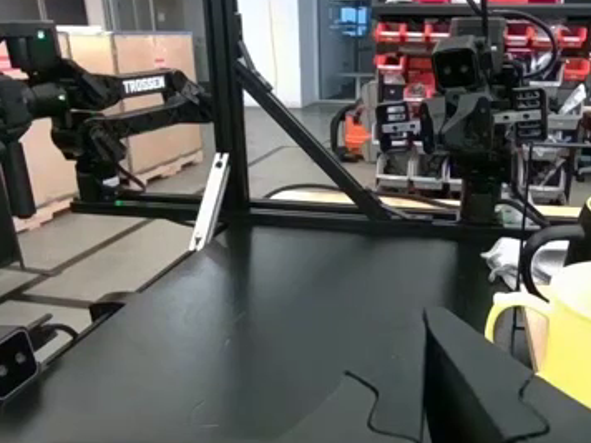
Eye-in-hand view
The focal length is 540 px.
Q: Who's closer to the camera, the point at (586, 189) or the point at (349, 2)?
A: point at (586, 189)
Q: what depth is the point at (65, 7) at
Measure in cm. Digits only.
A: 412
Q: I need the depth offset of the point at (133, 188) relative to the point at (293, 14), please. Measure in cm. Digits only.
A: -351
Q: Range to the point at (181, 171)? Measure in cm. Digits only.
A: 368
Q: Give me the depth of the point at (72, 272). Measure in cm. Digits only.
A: 244
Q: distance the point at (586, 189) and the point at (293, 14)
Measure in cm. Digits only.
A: 270
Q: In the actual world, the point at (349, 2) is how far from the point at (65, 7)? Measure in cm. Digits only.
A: 209
